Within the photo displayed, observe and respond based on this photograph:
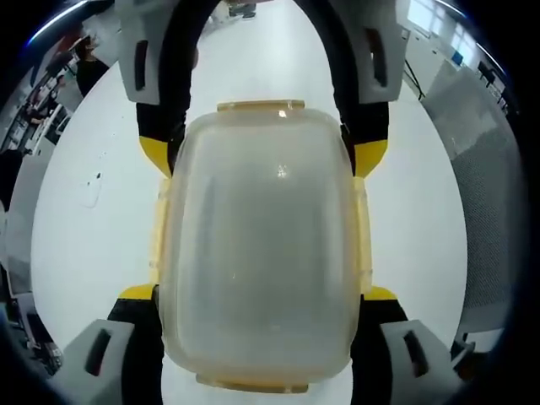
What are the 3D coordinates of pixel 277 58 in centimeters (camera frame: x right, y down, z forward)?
(2.1, -26.7, 24.8)

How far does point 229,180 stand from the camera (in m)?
0.157

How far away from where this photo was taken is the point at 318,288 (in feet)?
0.450

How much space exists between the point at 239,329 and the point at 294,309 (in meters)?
0.052

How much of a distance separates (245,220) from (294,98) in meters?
0.174

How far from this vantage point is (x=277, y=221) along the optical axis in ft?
0.485

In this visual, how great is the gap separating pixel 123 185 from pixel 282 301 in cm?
24.0

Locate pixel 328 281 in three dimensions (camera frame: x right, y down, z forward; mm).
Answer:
(55, 67, 139)

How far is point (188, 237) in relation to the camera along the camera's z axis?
0.147m

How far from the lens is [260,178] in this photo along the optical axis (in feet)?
0.515

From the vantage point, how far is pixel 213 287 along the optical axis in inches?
5.49

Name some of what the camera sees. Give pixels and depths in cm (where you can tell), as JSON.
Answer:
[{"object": "white table", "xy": [93, 253]}, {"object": "container lid", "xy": [261, 253], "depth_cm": 14.5}]

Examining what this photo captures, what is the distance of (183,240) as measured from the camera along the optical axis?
0.146 m

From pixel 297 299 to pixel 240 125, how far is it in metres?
0.173

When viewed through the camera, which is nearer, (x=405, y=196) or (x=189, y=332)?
(x=189, y=332)

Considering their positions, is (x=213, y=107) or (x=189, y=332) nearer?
(x=189, y=332)

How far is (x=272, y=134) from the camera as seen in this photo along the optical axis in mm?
166

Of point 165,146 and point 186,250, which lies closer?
point 165,146
